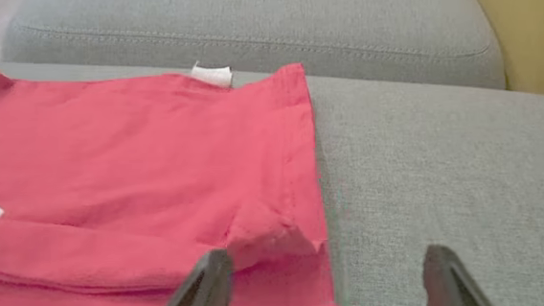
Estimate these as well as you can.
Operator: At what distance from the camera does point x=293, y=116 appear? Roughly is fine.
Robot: approx. 28 centimetres
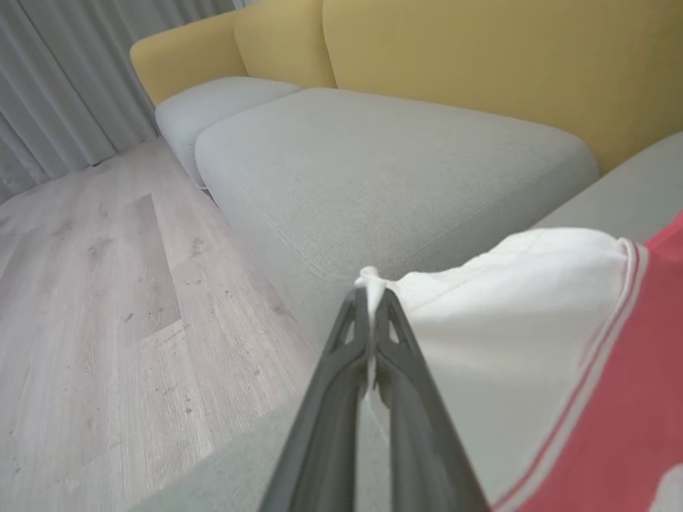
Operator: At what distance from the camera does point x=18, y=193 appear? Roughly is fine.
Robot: approx. 280 centimetres
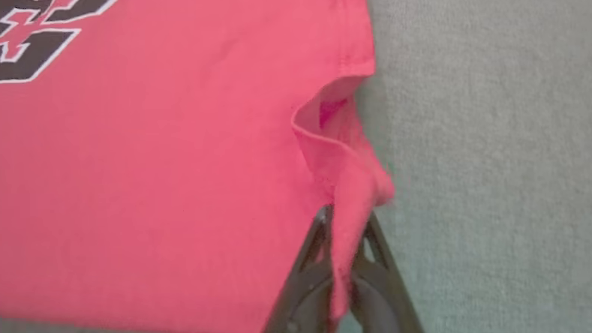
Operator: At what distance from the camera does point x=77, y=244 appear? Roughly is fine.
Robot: approx. 17 centimetres
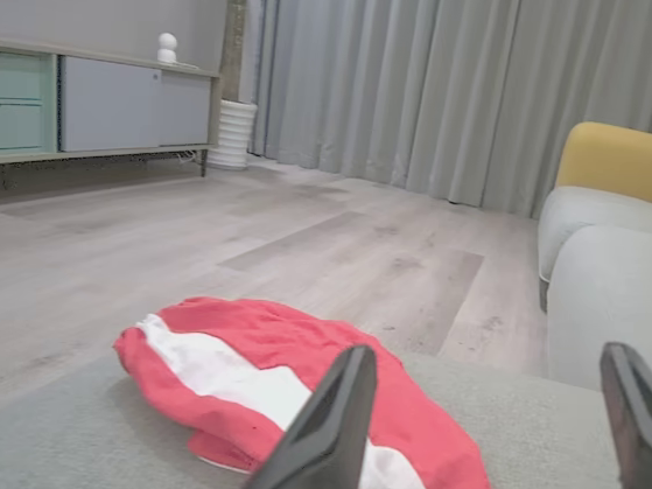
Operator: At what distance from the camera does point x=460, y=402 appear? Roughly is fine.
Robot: approx. 40 centimetres
